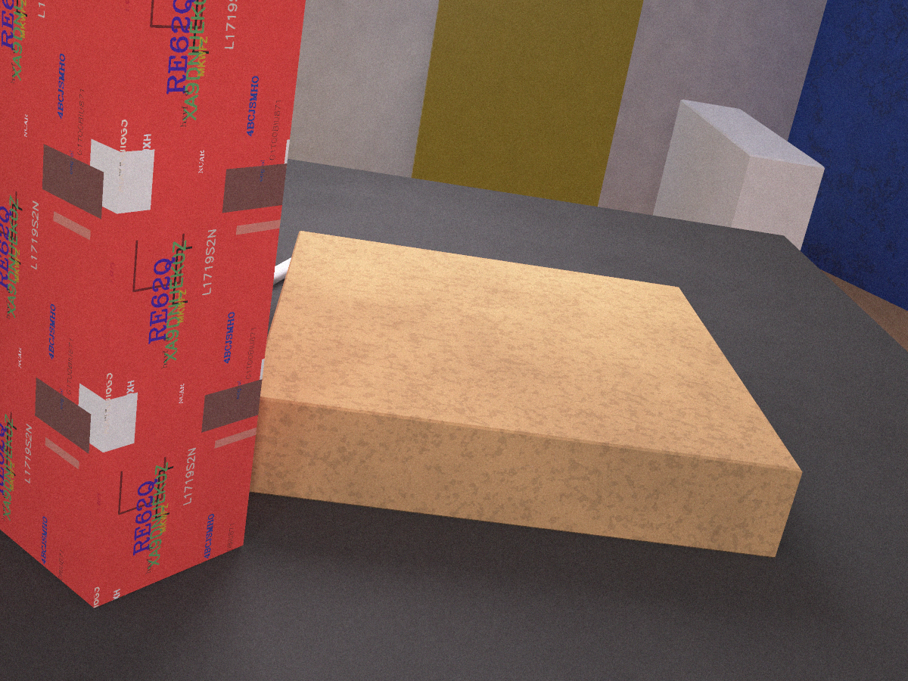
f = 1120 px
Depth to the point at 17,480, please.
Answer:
~33.1 cm
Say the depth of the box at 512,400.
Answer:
~40.7 cm
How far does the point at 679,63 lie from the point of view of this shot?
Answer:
~373.8 cm
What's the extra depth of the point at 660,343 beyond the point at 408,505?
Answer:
~9.6 cm
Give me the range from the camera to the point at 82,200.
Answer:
~28.2 cm
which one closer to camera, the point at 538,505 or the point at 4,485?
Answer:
the point at 4,485
